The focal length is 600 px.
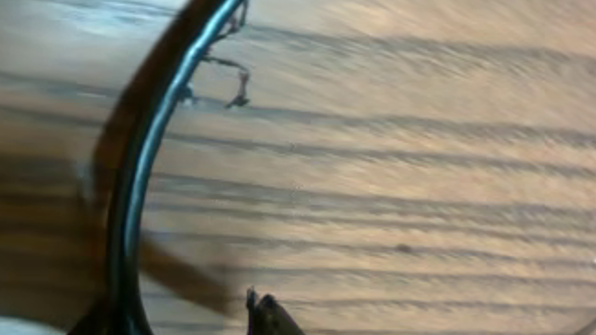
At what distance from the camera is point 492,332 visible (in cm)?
14.9

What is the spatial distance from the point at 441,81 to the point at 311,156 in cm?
2.6

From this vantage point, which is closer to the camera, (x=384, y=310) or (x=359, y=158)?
(x=359, y=158)

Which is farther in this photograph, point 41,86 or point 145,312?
point 145,312

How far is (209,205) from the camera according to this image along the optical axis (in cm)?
9.5

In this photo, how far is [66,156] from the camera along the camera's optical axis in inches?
3.14

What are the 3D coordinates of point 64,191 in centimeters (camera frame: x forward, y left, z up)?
(8.2, 3.3, -0.4)

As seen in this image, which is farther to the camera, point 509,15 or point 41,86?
point 509,15

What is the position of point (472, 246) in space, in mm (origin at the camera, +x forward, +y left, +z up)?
(131, -35, -16)

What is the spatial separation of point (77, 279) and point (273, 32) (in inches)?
1.90

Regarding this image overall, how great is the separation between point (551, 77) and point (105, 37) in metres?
0.084

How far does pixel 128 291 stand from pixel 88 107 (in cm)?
3.0

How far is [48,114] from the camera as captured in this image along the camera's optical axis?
0.249ft

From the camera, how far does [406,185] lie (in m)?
0.114

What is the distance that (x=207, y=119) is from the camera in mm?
88

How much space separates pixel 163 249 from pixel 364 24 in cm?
4.8

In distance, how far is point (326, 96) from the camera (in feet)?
0.315

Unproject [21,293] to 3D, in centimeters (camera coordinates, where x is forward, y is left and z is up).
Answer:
(8.6, 4.2, -1.9)

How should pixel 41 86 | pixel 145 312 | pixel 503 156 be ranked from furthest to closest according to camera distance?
pixel 503 156
pixel 145 312
pixel 41 86

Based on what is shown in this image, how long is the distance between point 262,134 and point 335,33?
0.063 ft

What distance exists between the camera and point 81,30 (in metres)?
0.073

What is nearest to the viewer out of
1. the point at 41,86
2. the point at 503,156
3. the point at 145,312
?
the point at 41,86

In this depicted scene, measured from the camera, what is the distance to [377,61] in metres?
0.098
